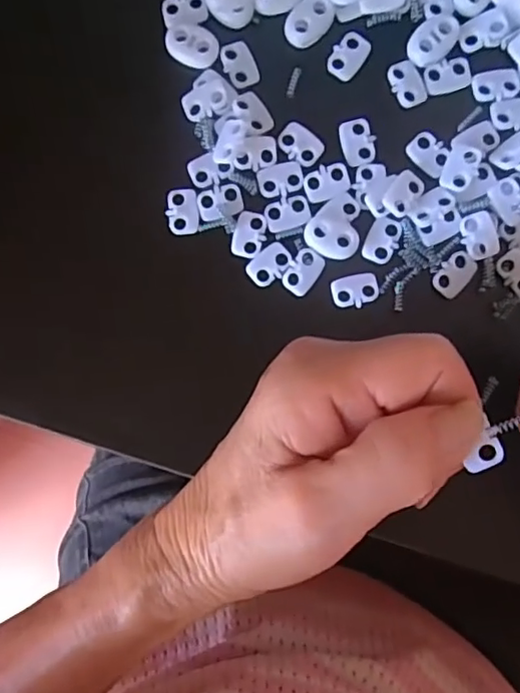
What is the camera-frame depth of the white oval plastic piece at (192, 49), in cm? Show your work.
Opposite edges: (165, 46), (219, 46)
Actual size parallel to the image plane ≈ 2.2 cm
Size in pixels = 219 - 165 = 54 px
Focal length ≈ 590 px
Depth = focal length × actual size / size in pixels = 590 × 2.2 / 54 = 24.0 cm
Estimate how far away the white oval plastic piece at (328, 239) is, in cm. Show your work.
Opposite edges: (304, 230), (358, 244)
Actual size parallel to the image plane ≈ 2.3 cm
Size in pixels = √((358 - 304)² + (244 - 230)²) = 56 px
Depth = focal length × actual size / size in pixels = 590 × 2.3 / 56 = 24.2 cm
